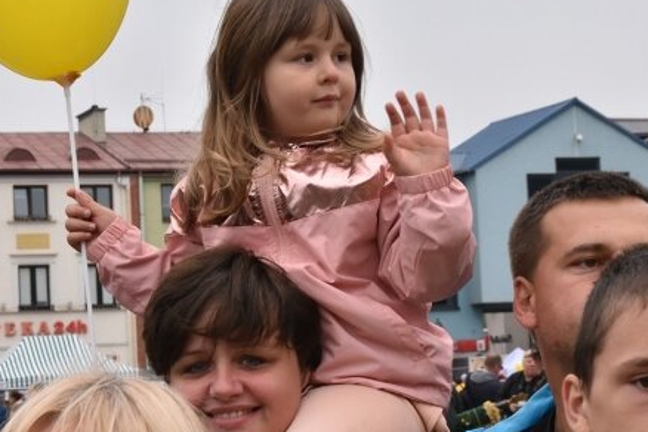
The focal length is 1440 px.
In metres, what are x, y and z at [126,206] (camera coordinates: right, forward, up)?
(-6.77, 49.09, 0.33)

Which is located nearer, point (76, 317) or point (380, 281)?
point (380, 281)

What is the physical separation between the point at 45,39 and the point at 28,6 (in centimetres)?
11

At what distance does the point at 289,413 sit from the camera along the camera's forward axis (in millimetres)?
3062

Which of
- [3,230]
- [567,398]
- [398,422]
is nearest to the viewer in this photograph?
[567,398]

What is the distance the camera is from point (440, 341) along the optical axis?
3331mm

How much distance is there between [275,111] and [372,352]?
0.70m

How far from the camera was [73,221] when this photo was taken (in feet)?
12.6

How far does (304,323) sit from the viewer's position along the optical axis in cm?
310

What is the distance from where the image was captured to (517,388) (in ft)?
30.5

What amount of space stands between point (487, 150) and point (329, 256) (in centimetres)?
4291

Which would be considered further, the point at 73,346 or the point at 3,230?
the point at 3,230

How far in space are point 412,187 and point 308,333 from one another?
39cm

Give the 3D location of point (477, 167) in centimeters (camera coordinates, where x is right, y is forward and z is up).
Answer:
(473, 4488, 149)

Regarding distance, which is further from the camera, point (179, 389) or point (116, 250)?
point (116, 250)

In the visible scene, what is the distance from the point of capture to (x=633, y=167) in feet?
149

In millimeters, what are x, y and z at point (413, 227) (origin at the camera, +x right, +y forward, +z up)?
(193, 3129, -24)

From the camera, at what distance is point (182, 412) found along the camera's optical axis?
240cm

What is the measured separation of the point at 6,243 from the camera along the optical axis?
160ft

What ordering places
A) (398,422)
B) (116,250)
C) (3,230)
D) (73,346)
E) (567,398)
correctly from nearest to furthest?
(567,398)
(398,422)
(116,250)
(73,346)
(3,230)

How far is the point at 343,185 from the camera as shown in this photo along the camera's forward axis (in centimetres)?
330

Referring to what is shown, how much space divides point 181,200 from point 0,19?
1.40 meters

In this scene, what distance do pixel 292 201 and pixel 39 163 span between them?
47.2m
